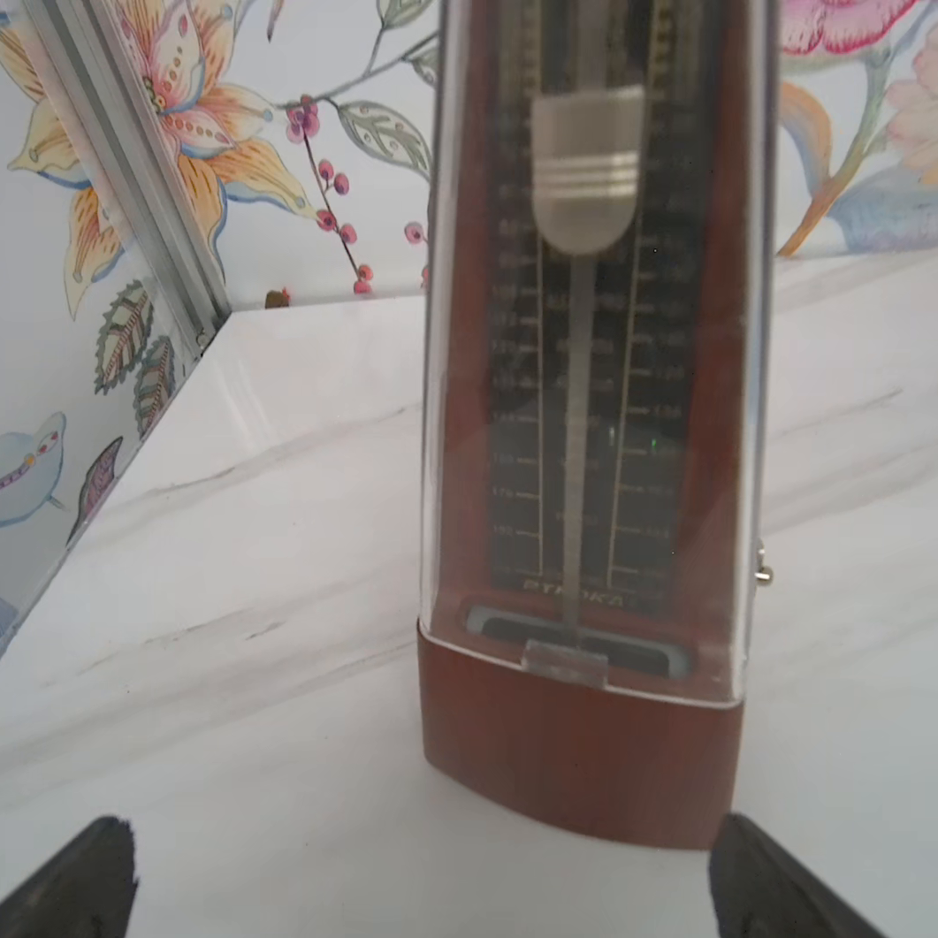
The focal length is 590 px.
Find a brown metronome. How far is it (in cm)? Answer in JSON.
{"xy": [591, 459], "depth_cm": 11.8}
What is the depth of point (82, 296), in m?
0.395
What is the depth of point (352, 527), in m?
0.279
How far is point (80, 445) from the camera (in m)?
0.397
